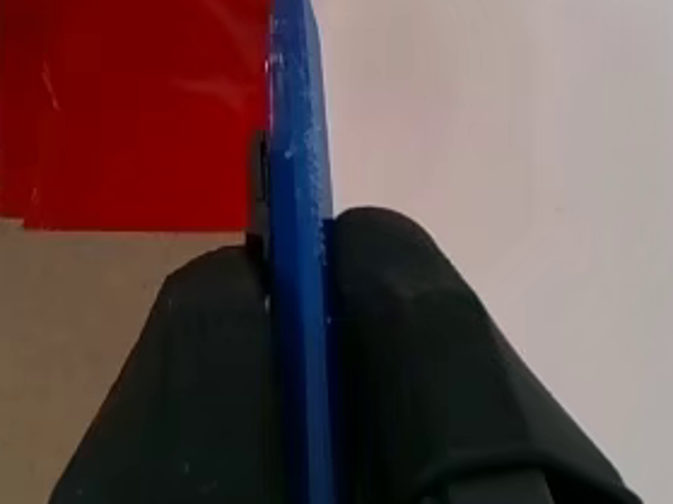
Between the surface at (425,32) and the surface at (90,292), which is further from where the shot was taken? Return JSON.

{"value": "surface at (425,32)"}

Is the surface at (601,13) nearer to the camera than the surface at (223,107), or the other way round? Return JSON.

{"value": "surface at (223,107)"}

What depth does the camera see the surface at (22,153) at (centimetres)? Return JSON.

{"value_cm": 13.2}

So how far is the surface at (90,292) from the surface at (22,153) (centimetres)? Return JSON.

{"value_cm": 2.3}

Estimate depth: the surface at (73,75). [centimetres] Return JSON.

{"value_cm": 13.4}

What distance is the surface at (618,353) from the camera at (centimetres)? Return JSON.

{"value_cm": 20.5}

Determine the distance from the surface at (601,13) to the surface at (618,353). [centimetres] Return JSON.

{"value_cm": 7.2}

